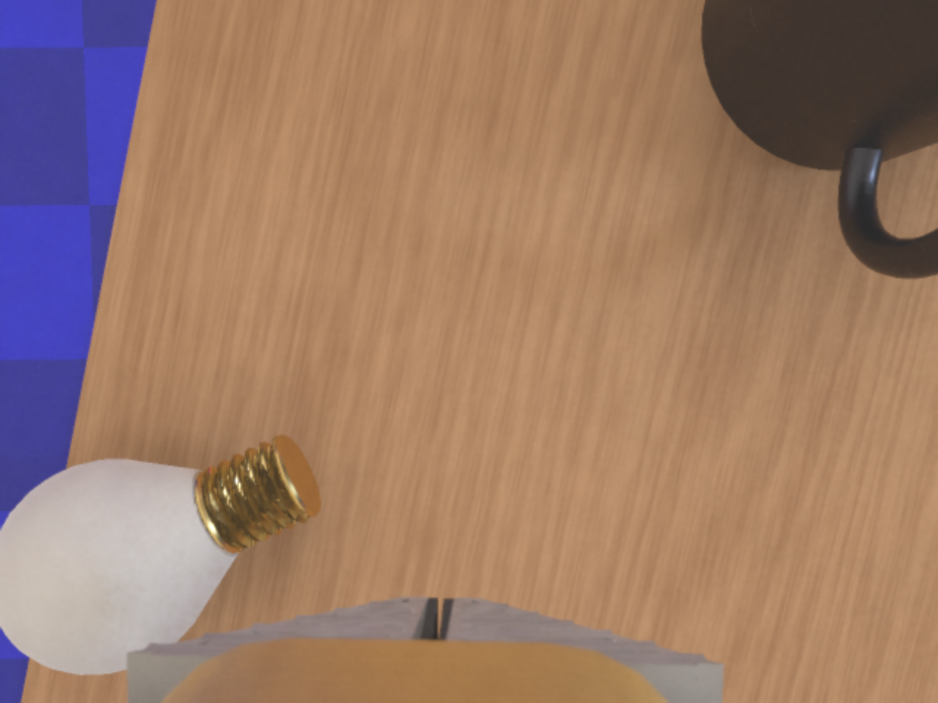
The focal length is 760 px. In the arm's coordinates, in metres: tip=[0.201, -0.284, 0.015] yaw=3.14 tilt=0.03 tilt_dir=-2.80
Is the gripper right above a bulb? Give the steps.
Bulb: at (137, 549)
Where the gripper would land: (448, 503)
Offset right in the image ≈ -0.078 m
Offset up in the image ≈ 0.001 m
Image right, in the arm's axes = (cos(yaw), sin(yaw)) = (cos(3.14), sin(3.14)) = (-1.000, 0.002)
Image up, in the arm's axes = (-sin(yaw), cos(yaw)) = (-0.002, -1.000)
Move = offset right × image right + offset up × image up = -0.078 × (-1.000, 0.002) + 0.001 × (-0.002, -1.000) = (0.078, -0.001) m
New position = tip + move = (0.201, -0.284) + (0.078, -0.001) = (0.279, -0.285) m
Distance to move = √(0.078² + (-0.001)²) = 0.078 m
Lined up (within 0.02 m)? 0.078 ≥ 0.02, so no
